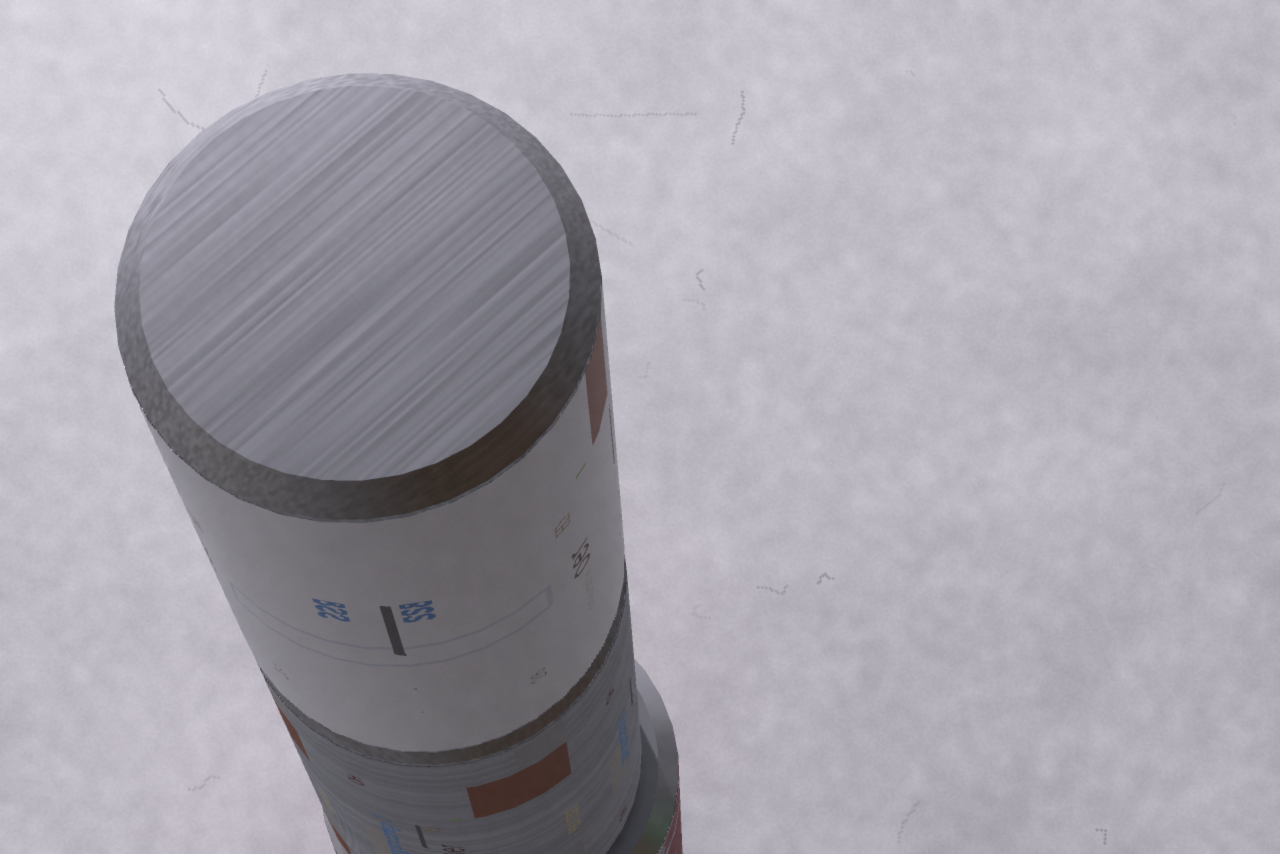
* **Euclidean distance the can near (x=385, y=402) to the spot at pixel (x=390, y=726):** 4.1 inches
* **closer one (the spot at pixel (x=377, y=448), the spot at pixel (x=210, y=573)):** the spot at pixel (x=377, y=448)
* **camera range to the spot at pixel (x=390, y=726):** 20.3 inches
* **which nearer the spot at pixel (x=948, y=128) vs the can near (x=385, y=402):** the can near (x=385, y=402)
* **the spot at pixel (x=686, y=780) or the spot at pixel (x=173, y=437) in front:** the spot at pixel (x=173, y=437)
